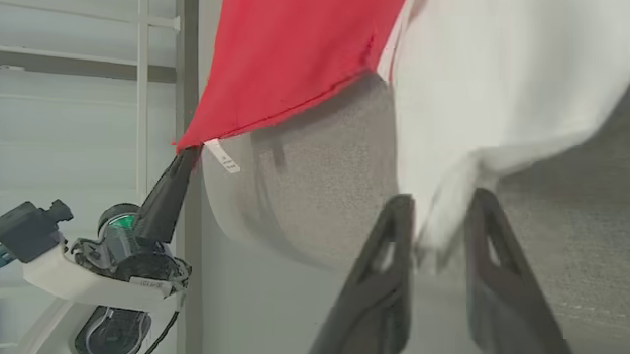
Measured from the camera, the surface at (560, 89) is 12 cm away.
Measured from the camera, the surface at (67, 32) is 179 cm away.
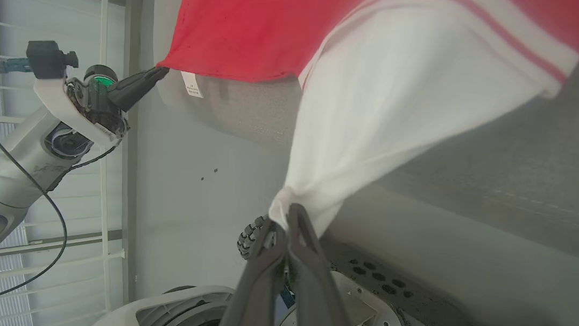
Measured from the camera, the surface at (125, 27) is 151 cm away.
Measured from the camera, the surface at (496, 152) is 13 cm away.
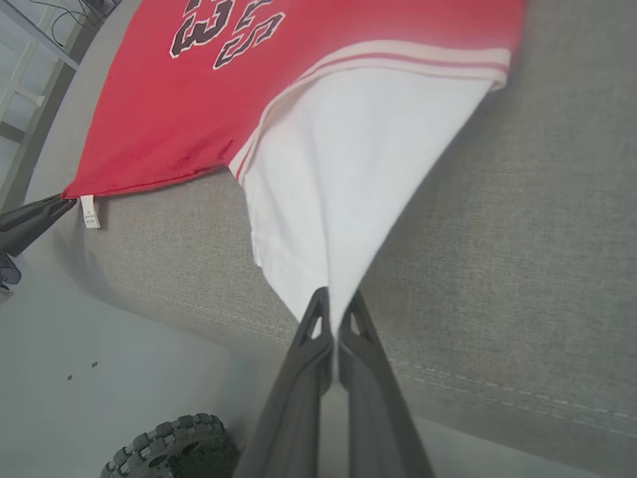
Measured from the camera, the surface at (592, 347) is 10 cm away.
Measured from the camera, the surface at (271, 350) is 18 cm away.
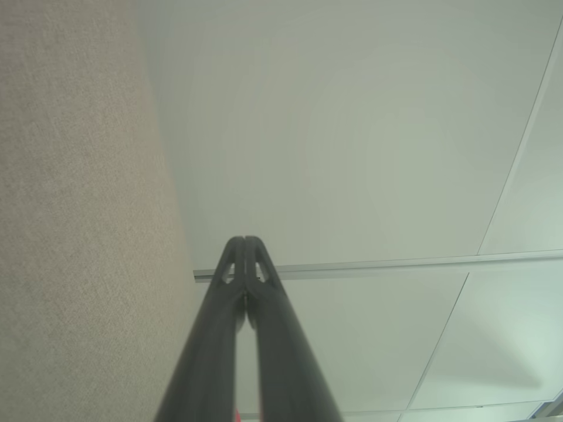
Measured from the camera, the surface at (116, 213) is 26 cm away.
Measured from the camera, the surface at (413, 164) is 67 cm away.
